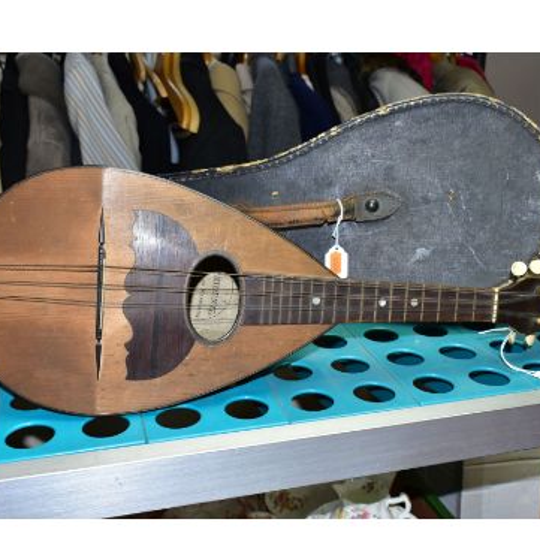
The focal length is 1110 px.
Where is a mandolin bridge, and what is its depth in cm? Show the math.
Pixel: (99, 295)
Edges: (97, 379), (102, 211)
Apparent size = sqrt((102 - 97)**2 + (379 - 211)**2) = 168 px
Physical size ~ 13.9 cm
Distance from the camera = focal length * physical size / apparent size = 1110 * 13.9 / 168 = 91.8 cm
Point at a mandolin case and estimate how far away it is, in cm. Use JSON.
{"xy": [410, 190], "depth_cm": 106.2}
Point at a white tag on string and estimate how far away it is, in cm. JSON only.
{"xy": [531, 373], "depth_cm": 100.2}
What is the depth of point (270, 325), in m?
0.973
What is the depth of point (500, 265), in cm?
108.9
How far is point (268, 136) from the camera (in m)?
1.434
